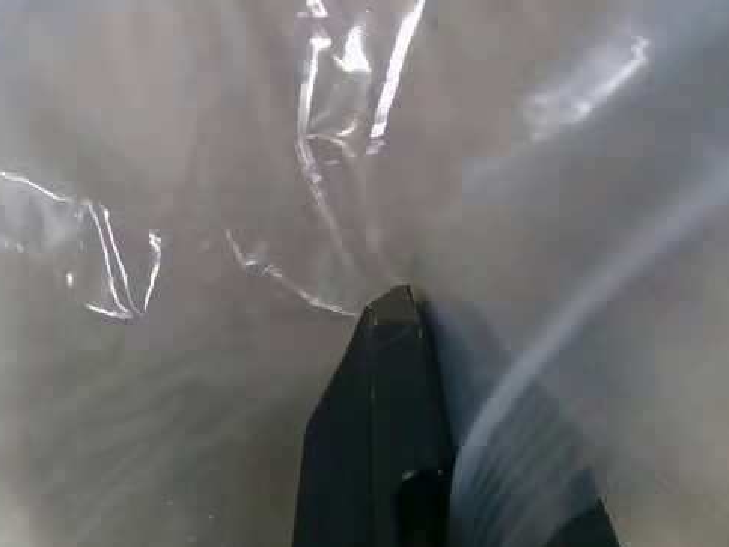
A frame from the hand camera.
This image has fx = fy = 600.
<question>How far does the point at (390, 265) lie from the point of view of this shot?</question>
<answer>0.104 meters.</answer>
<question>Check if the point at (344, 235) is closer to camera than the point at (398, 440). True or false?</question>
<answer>False.</answer>
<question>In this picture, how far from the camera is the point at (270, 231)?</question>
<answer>0.109 meters.</answer>
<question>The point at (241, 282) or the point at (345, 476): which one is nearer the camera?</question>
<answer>The point at (345, 476).</answer>
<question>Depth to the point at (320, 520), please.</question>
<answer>0.059 meters.</answer>
